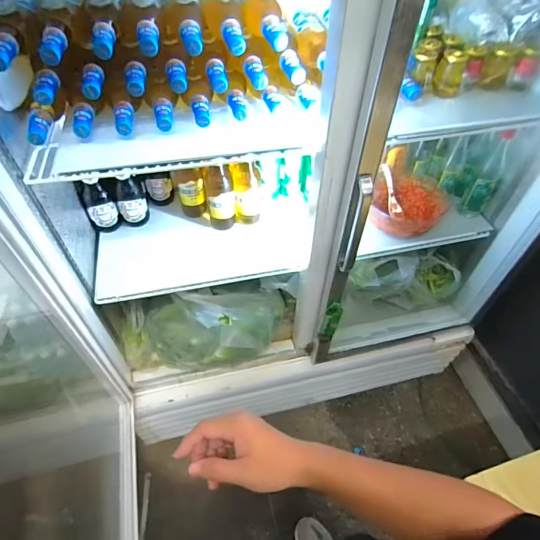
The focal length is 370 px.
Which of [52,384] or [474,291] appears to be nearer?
[474,291]

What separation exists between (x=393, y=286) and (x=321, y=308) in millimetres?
269

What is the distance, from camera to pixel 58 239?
0.748m

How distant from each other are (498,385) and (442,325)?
1.105 feet

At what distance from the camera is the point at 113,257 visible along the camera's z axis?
967 millimetres

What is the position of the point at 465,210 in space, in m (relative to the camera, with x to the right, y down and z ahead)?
(0.551, -0.168, 1.048)

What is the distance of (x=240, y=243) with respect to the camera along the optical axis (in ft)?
3.324

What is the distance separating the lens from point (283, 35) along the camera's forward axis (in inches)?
24.35

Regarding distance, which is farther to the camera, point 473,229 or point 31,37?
point 473,229

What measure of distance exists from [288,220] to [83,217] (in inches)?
20.95

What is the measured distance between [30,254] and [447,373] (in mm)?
1532

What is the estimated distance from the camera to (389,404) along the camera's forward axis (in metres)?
1.495

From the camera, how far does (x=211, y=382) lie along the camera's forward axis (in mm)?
1151

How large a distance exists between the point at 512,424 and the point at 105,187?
1520mm

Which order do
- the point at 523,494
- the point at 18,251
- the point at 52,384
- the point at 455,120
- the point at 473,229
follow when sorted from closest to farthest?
1. the point at 18,251
2. the point at 523,494
3. the point at 455,120
4. the point at 473,229
5. the point at 52,384

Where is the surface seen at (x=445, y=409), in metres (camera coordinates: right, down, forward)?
(0.685, 0.546, 1.456)

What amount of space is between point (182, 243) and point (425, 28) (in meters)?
0.763

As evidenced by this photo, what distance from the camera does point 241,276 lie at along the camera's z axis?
947 mm

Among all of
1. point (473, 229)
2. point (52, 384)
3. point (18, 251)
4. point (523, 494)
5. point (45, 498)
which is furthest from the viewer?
point (52, 384)

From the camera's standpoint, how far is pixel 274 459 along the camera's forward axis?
1.301 ft

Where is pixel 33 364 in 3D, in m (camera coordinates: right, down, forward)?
(-0.901, 0.358, 1.417)

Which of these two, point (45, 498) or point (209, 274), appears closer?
point (209, 274)

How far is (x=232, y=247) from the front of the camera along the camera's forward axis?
1.008 meters
